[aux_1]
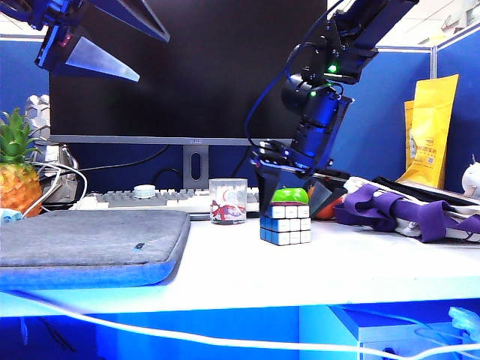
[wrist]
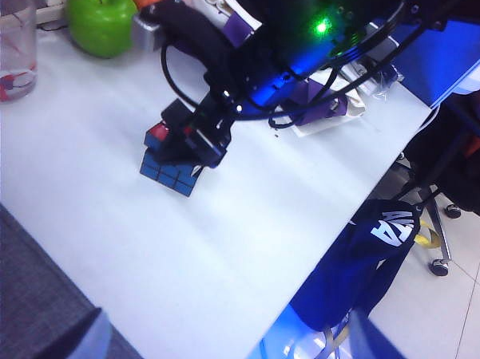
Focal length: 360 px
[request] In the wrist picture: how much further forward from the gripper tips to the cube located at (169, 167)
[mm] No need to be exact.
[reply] 254 mm
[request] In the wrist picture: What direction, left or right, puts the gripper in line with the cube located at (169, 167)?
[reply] left
